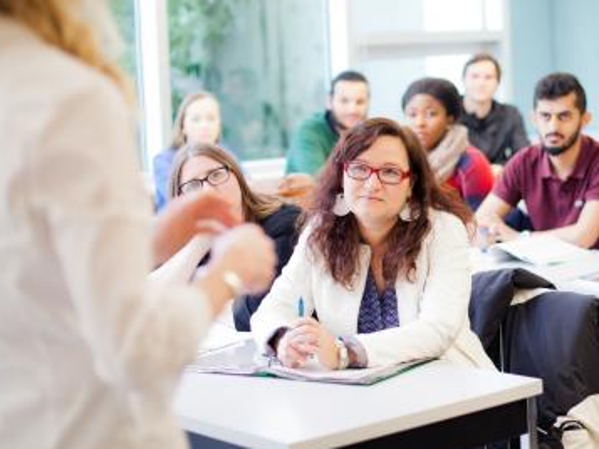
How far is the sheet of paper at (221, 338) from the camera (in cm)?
346.9
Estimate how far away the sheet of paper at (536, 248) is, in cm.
459.4
